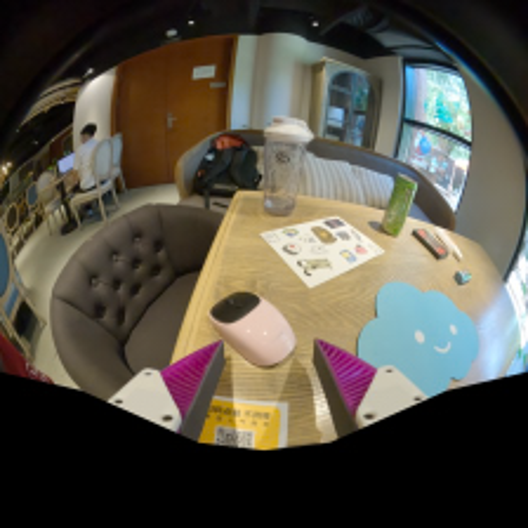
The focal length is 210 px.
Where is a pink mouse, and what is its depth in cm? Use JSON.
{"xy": [251, 326], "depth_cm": 20.4}
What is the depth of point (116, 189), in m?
2.540
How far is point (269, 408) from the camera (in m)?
0.166
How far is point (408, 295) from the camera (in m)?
0.284
